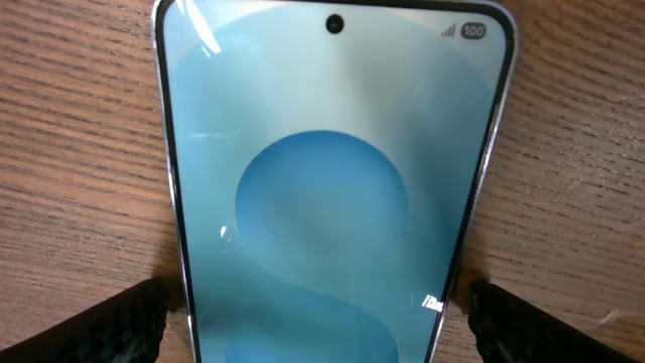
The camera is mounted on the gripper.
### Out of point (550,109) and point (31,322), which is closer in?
point (550,109)

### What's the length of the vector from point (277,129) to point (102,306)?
roughly 5.6cm

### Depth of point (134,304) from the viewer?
roughly 8.0cm

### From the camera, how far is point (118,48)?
roughly 7.1cm

